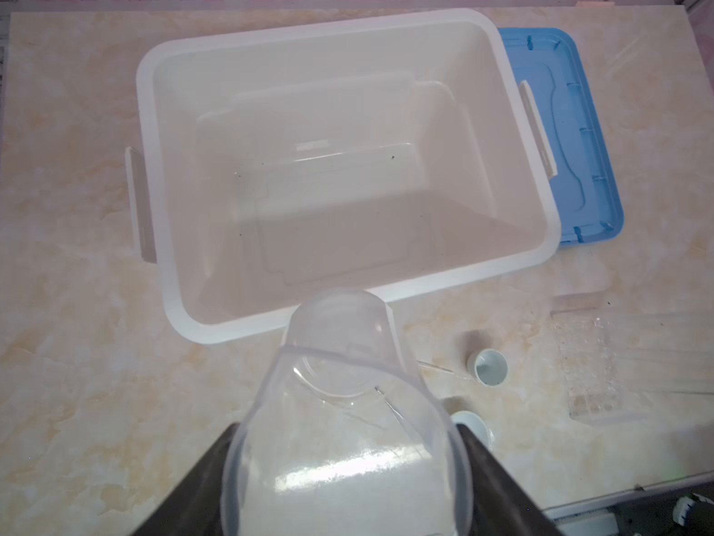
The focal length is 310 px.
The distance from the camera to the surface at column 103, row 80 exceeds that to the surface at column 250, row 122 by 7.0 cm.
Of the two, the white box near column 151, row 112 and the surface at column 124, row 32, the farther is the surface at column 124, row 32.
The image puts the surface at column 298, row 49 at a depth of 27.3 cm.
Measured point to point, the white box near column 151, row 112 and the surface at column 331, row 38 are 16.4 cm apart.
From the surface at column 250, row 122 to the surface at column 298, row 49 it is 9.8 cm.
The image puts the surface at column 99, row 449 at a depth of 34.0 cm.
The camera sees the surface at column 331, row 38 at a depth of 27.4 cm.
